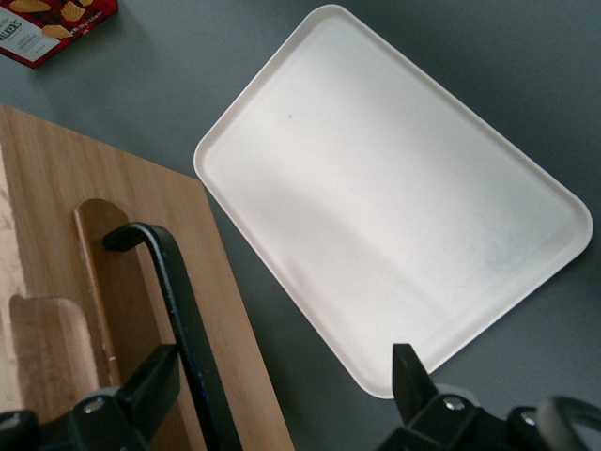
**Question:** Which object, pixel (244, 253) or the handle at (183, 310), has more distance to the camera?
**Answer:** Pixel (244, 253).

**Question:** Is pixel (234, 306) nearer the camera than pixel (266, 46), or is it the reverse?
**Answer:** Pixel (234, 306).

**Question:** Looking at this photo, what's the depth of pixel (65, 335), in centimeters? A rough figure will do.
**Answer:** 15 cm.

